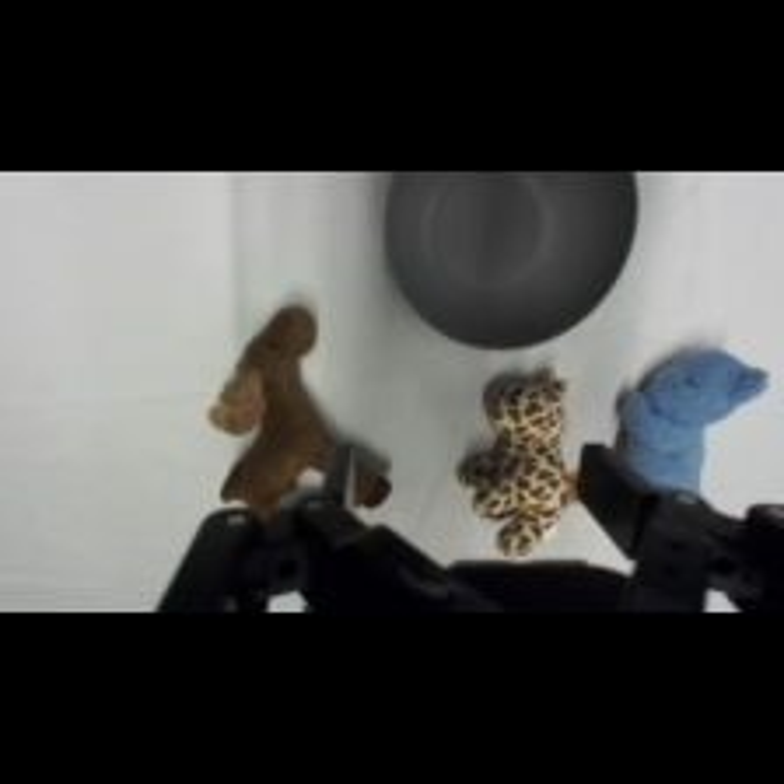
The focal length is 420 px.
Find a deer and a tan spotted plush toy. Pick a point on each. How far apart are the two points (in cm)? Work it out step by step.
Deer: at (278, 421), depth ≈ 35.6 cm
Tan spotted plush toy: at (516, 460), depth ≈ 36.4 cm
Difference in the image plane ≈ 20.5 cm
Depth difference = 36.4 - 35.6 = 0.8 cm
Total distance = sqrt(difference in the image plane^2 + depth difference^2) = sqrt(20.5^2 + 0.8^2) = 20.5 cm
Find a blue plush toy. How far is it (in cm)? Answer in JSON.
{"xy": [687, 421], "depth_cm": 35.3}
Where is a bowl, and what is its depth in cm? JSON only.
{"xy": [512, 253], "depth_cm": 35.6}
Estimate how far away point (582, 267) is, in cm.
33.0
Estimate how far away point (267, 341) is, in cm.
34.3
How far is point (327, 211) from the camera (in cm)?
35.1
